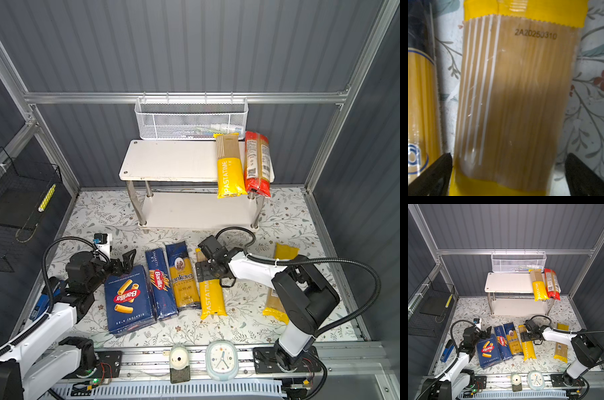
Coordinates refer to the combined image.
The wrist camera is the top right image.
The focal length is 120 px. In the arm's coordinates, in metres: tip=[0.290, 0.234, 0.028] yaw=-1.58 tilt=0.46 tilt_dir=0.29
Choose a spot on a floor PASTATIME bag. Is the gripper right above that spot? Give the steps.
Floor PASTATIME bag: pixel (514, 96)
Going straight down, the gripper lands at: (507, 160)
Error right in the image ≈ 0.007 m
Error up in the image ≈ 0.046 m
Image right, in the arm's axes = (cos(yaw), sin(yaw)) = (cos(-1.58), sin(-1.58)) = (-0.009, -1.000)
Image up, in the arm's axes = (-sin(yaw), cos(yaw)) = (1.000, -0.009)
Move = error right × image right + error up × image up = 0.007 × (-0.009, -1.000) + 0.046 × (1.000, -0.009) = (0.046, -0.007) m
New position = tip + move = (0.290, 0.234) + (0.046, -0.007) = (0.336, 0.227) m
Distance to move = √(0.046² + (-0.007)²) = 0.047 m
Lined up (within 0.02 m)? 0.047 ≥ 0.02, so no
